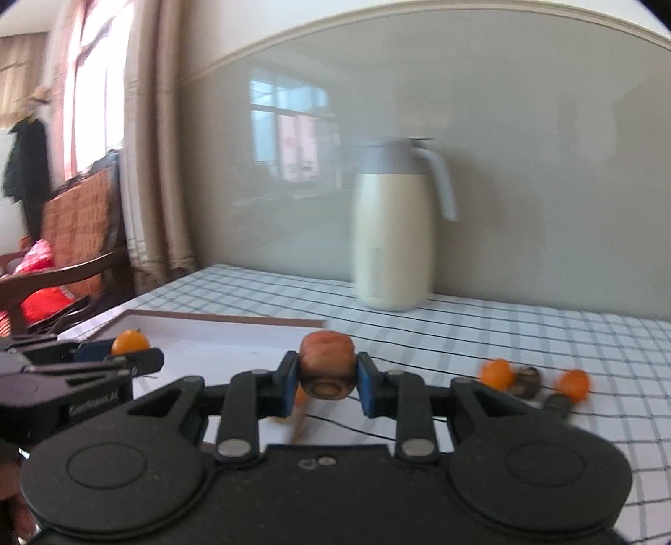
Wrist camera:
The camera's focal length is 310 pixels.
[request] Report the depth difference of the surface at (310, 29) with respect to the reddish-brown fruit near (326, 366).
[A] 377 mm [B] 202 mm
[reply] A
[request] Relative to the camera, is the wooden chair near (75, 251) nearer than the surface at (153, 492)?
[A] Yes [B] No
[reply] B
[request] What is the distance between the camera and the surface at (103, 109)?
[A] 2247 mm [B] 1138 mm [C] 576 mm
[reply] B
[request] Range to the surface at (226, 246)?
[A] 806 mm [B] 474 mm [C] 1370 mm
[reply] A
[request] The surface at (99, 107) — depth?
[A] 2531 mm [B] 1173 mm
[reply] B
[request] For this image, determine the depth of the surface at (536, 92).
[A] 359 mm [B] 201 mm
[reply] A
